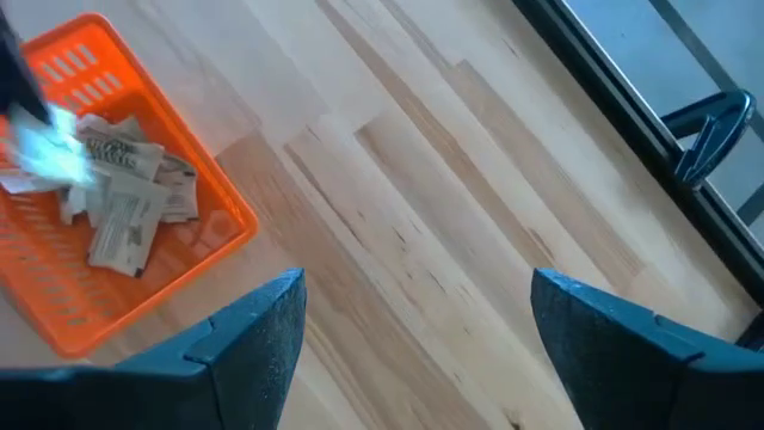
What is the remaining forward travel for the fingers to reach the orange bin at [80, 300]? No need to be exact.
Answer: About 9 cm, forward only.
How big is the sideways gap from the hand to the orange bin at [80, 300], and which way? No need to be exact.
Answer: About 18 cm left, I think.
